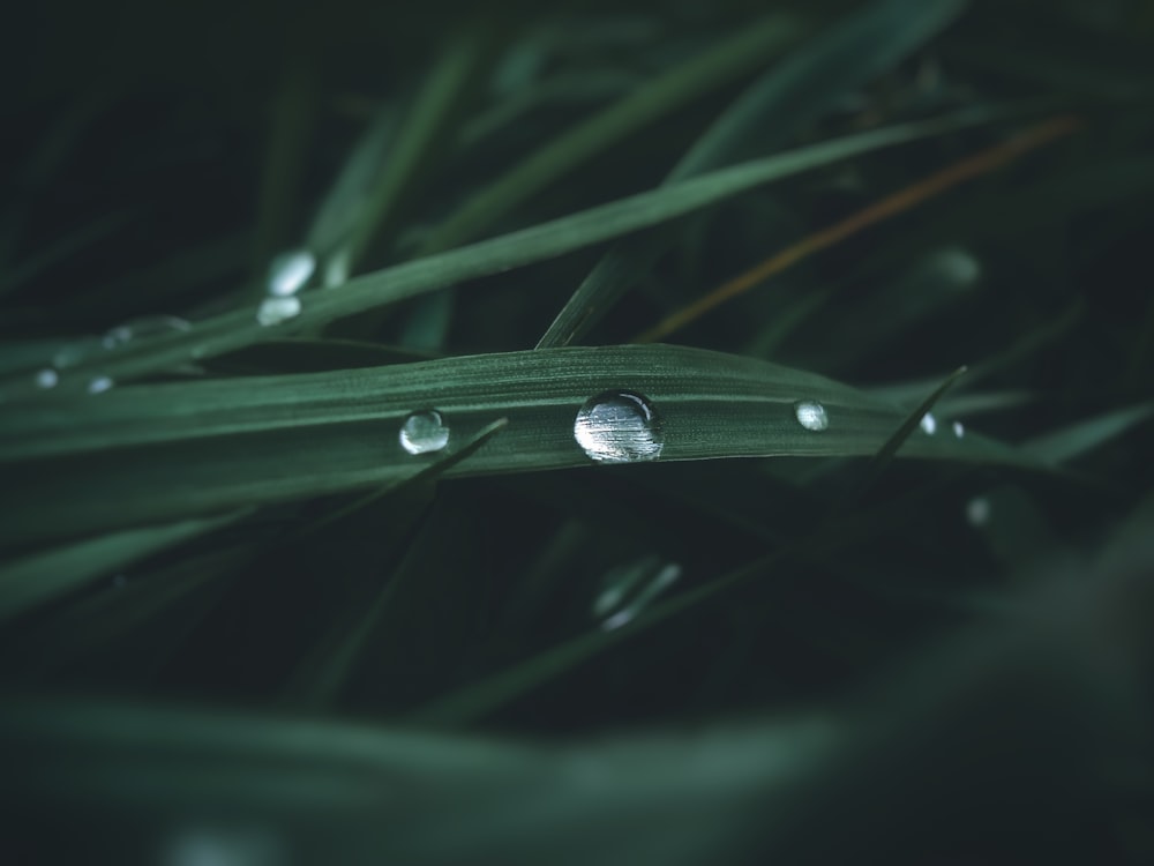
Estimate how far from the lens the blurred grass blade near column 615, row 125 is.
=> The picture puts the blurred grass blade near column 615, row 125 at a depth of 5.8 centimeters.
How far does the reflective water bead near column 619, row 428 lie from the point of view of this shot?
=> Relative to the camera, the reflective water bead near column 619, row 428 sits at a depth of 4.1 centimeters.
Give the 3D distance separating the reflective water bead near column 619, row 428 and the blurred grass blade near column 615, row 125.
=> Between the reflective water bead near column 619, row 428 and the blurred grass blade near column 615, row 125, the distance is 2.4 centimeters.
